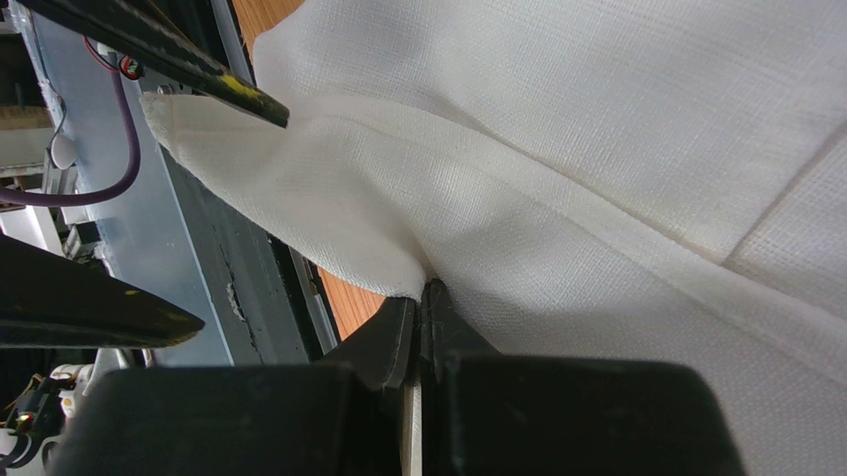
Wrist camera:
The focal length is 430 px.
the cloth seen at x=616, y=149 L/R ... right
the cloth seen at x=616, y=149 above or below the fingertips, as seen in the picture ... above
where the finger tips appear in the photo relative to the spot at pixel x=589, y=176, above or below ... below
